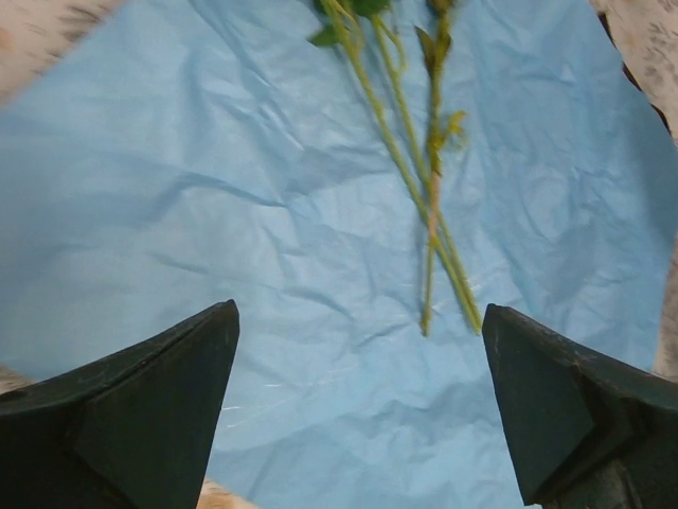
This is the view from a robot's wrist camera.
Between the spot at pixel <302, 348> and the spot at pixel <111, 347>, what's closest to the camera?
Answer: It's the spot at pixel <111, 347>.
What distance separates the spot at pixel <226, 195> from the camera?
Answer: It's roughly 0.317 meters from the lens.
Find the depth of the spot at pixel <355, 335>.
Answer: Roughly 0.354 meters from the viewpoint.
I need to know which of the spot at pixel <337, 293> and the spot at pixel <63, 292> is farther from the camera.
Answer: The spot at pixel <337, 293>.
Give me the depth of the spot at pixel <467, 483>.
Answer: Its depth is about 0.361 meters.
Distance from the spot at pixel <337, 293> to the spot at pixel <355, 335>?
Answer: It's about 0.036 meters.
